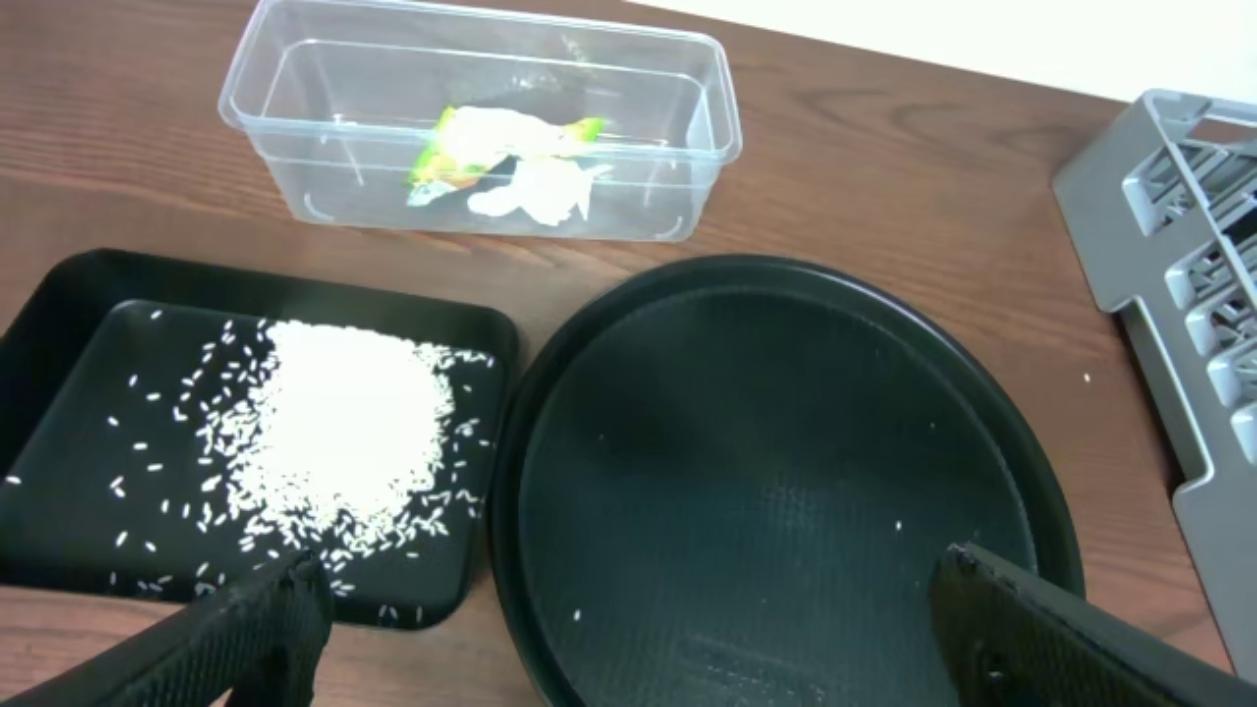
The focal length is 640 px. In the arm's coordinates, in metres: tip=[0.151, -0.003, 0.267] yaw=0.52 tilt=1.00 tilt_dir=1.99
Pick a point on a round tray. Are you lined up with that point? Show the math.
Round tray: pixel (788, 489)
Spot straight below the gripper: (544, 686)
Offset right in the image ≈ 0.145 m
Offset up in the image ≈ 0.114 m
Image right, in the arm's axes = (cos(yaw), sin(yaw)) = (cos(0.52), sin(0.52)) = (0.868, 0.497)
Image up, in the arm's axes = (-sin(yaw), cos(yaw)) = (-0.497, 0.868)
Move = offset right × image right + offset up × image up = 0.145 × (0.868, 0.497) + 0.114 × (-0.497, 0.868) = (0.069, 0.171) m
Goal = tip + move = (0.151, -0.003) + (0.069, 0.171) = (0.220, 0.168) m
Length of the move = √(0.069² + 0.171²) = 0.184 m
Lined up (within 0.02 m)? 0.184 ≥ 0.02, so no
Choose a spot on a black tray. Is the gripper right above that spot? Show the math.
Black tray: pixel (57, 354)
Spot straight below the gripper: (544, 686)
Offset right in the image ≈ -0.293 m
Offset up in the image ≈ 0.162 m
Image right, in the arm's axes = (cos(yaw), sin(yaw)) = (cos(0.52), sin(0.52)) = (0.868, 0.497)
Image up, in the arm's axes = (-sin(yaw), cos(yaw)) = (-0.497, 0.868)
Move = offset right × image right + offset up × image up = -0.293 × (0.868, 0.497) + 0.162 × (-0.497, 0.868) = (-0.335, -0.005) m
Goal = tip + move = (0.151, -0.003) + (-0.335, -0.005) = (-0.184, -0.008) m
Length of the move = √((-0.335)² + (-0.005)²) = 0.335 m
Lined up (within 0.02 m)? 0.335 ≥ 0.02, so no
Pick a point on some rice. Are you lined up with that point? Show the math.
Rice: pixel (346, 425)
Spot straight below the gripper: (544, 686)
Offset right in the image ≈ -0.129 m
Offset up in the image ≈ 0.137 m
Image right, in the arm's axes = (cos(yaw), sin(yaw)) = (cos(0.52), sin(0.52)) = (0.868, 0.497)
Image up, in the arm's axes = (-sin(yaw), cos(yaw)) = (-0.497, 0.868)
Move = offset right × image right + offset up × image up = -0.129 × (0.868, 0.497) + 0.137 × (-0.497, 0.868) = (-0.180, 0.055) m
Goal = tip + move = (0.151, -0.003) + (-0.180, 0.055) = (-0.029, 0.052) m
Length of the move = √((-0.180)² + 0.055²) = 0.188 m
Lined up (within 0.02 m)? 0.188 ≥ 0.02, so no
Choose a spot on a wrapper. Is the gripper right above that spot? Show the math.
Wrapper: pixel (482, 144)
Spot straight below the gripper: (544, 686)
Offset right in the image ≈ -0.066 m
Offset up in the image ≈ 0.290 m
Image right, in the arm's axes = (cos(yaw), sin(yaw)) = (cos(0.52), sin(0.52)) = (0.868, 0.497)
Image up, in the arm's axes = (-sin(yaw), cos(yaw)) = (-0.497, 0.868)
Move = offset right × image right + offset up × image up = -0.066 × (0.868, 0.497) + 0.290 × (-0.497, 0.868) = (-0.201, 0.219) m
Goal = tip + move = (0.151, -0.003) + (-0.201, 0.219) = (-0.050, 0.216) m
Length of the move = √((-0.201)² + 0.219²) = 0.297 m
Lined up (within 0.02 m)? 0.297 ≥ 0.02, so no
